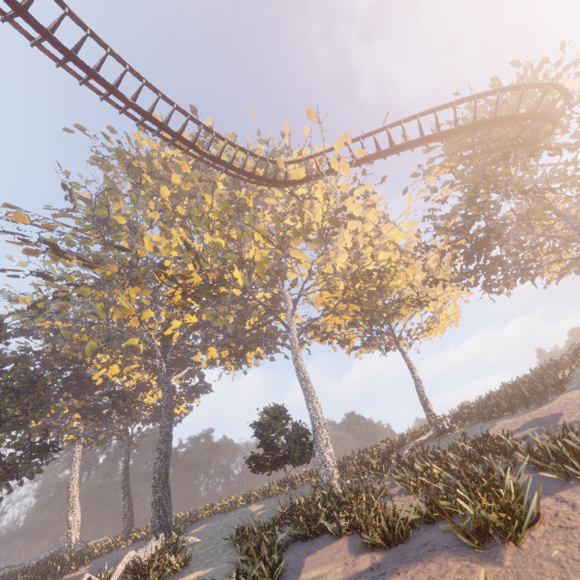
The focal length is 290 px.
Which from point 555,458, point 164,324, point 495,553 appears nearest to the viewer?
point 495,553

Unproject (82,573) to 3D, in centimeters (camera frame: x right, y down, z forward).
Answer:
(-1620, 2216, 2269)

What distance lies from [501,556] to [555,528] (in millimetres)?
1343

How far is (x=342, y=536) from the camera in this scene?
430 inches

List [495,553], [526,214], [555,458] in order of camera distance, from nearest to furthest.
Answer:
[495,553] → [555,458] → [526,214]

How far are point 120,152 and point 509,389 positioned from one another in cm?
4261

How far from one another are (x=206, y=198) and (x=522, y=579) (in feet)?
83.0

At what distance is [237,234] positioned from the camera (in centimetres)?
2341

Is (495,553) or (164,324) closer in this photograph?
(495,553)

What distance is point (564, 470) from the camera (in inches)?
341

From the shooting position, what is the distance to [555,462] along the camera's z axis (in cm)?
841

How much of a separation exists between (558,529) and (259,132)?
93.3ft

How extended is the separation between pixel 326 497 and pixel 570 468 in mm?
11881

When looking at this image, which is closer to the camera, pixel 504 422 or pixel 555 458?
pixel 555 458

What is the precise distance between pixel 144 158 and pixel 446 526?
35.8 meters

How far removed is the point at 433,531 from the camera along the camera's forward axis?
8.33 meters

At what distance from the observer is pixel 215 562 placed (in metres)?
14.7

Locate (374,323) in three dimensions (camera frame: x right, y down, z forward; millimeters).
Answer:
(7674, 2996, 26266)

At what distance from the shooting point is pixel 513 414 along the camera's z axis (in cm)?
1936

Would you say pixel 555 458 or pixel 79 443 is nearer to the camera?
pixel 555 458

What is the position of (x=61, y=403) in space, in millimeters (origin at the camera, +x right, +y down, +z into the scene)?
(-27346, 13592, 34656)

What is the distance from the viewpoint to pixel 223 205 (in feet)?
66.6

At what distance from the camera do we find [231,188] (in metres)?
29.0
